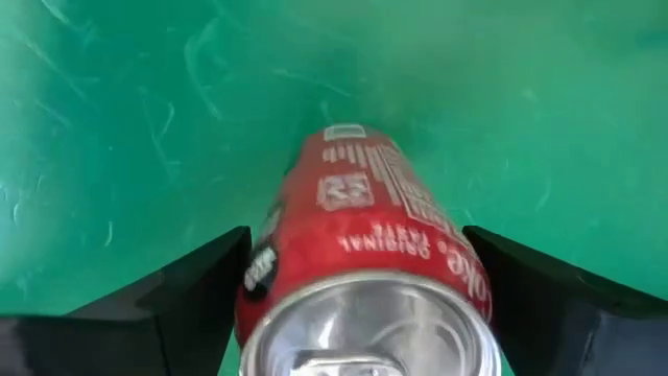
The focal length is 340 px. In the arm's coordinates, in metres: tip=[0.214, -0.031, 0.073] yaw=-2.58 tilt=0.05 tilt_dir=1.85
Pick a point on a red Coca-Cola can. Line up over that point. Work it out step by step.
Red Coca-Cola can: pixel (364, 260)
Where the gripper would land: (365, 246)
Gap right in the image ≈ -0.004 m
Gap up in the image ≈ 0.020 m (as if seen from straight overhead; perspective puts the point's pixel below the landing spot)
Image right, in the arm's axes = (cos(yaw), sin(yaw)) = (cos(-2.58), sin(-2.58)) = (-0.846, -0.533)
Image up, in the arm's axes = (-sin(yaw), cos(yaw)) = (0.533, -0.846)
Move = gap right × image right + gap up × image up = -0.004 × (-0.846, -0.533) + 0.020 × (0.533, -0.846) = (0.014, -0.015) m
Goal = tip + move = (0.214, -0.031) + (0.014, -0.015) = (0.228, -0.046) m
Length of the move = √(0.014² + (-0.015)²) = 0.021 m
Lined up already (within 0.02 m)? 0.021 ≥ 0.02, so no
